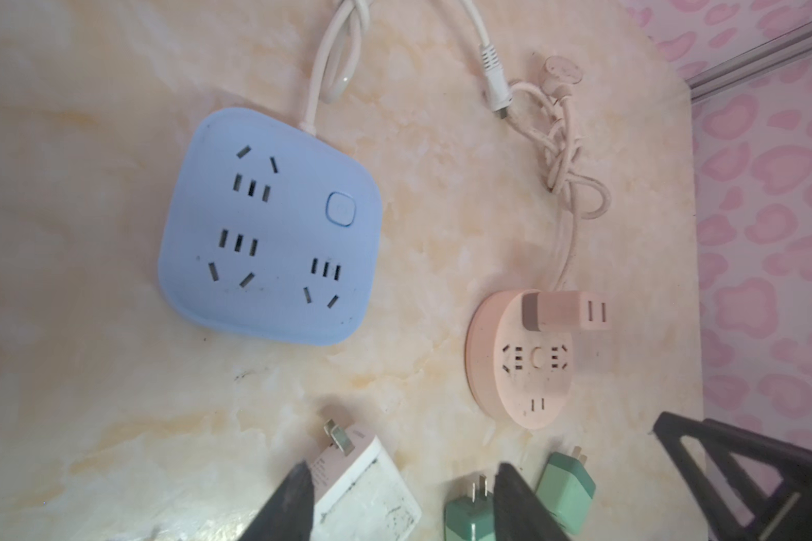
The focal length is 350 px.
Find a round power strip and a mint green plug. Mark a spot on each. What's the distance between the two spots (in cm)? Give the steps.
Round power strip: pixel (518, 369), depth: about 25.4 cm
Mint green plug: pixel (566, 487), depth: about 28.7 cm
Gap in the image plane: about 11.2 cm
Depth gap = 28.7 - 25.4 = 3.3 cm
Distance = sqrt(gap in the image plane^2 + depth gap^2) = sqrt(11.2^2 + 3.3^2) = 11.7 cm
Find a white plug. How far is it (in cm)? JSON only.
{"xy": [367, 510], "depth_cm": 17.8}
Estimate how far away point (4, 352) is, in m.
0.133
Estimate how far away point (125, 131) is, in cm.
15.8
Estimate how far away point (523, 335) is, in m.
0.260
